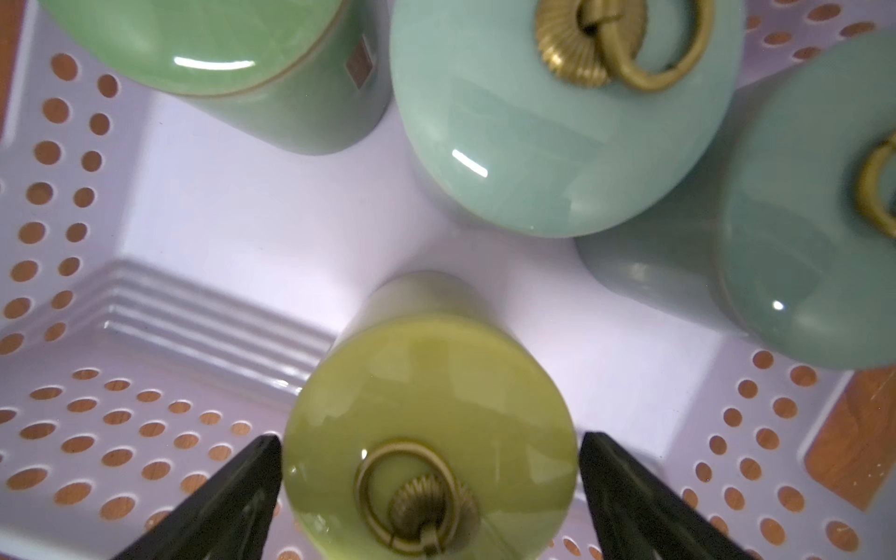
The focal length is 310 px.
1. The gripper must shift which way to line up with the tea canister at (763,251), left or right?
Right
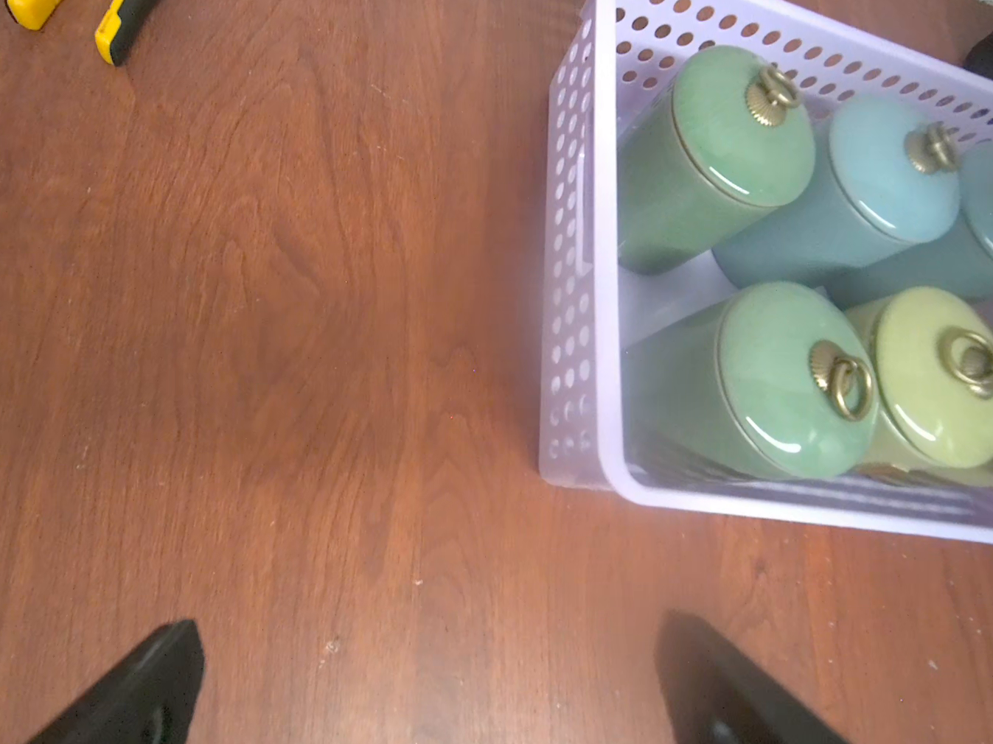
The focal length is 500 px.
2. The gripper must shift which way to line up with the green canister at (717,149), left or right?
Right
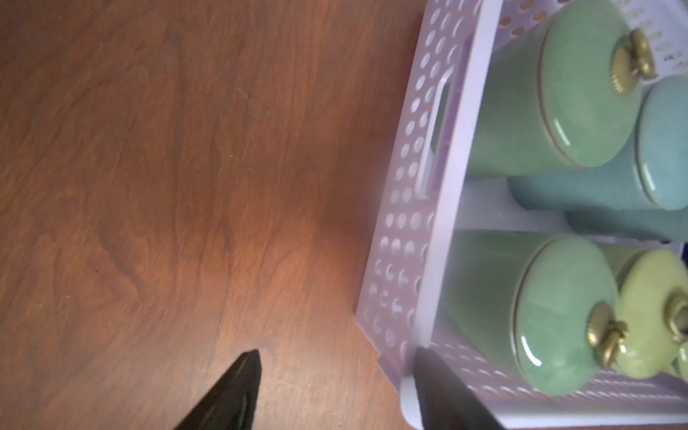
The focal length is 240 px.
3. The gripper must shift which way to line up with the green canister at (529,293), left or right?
Right
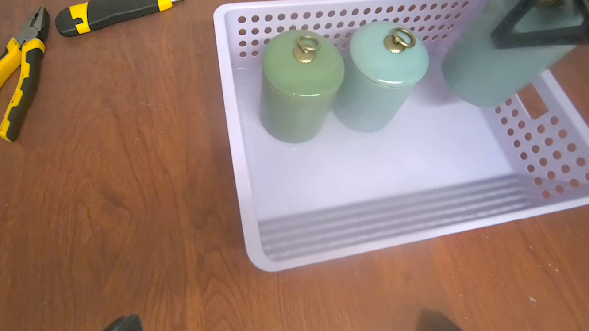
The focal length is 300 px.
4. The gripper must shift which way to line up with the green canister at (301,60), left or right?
Right
